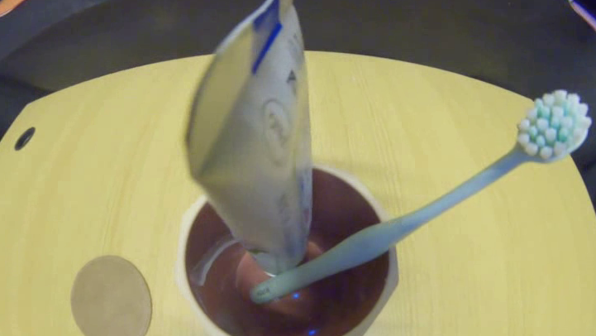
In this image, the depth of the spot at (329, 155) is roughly 9.0 inches.
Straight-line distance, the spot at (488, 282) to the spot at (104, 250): 12.9 inches.
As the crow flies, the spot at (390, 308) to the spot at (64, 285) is 10.7 inches.
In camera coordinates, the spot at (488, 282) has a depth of 6.4 inches.
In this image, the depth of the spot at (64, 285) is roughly 5.5 inches.
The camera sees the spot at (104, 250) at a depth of 6.4 inches.
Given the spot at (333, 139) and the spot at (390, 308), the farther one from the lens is the spot at (333, 139).
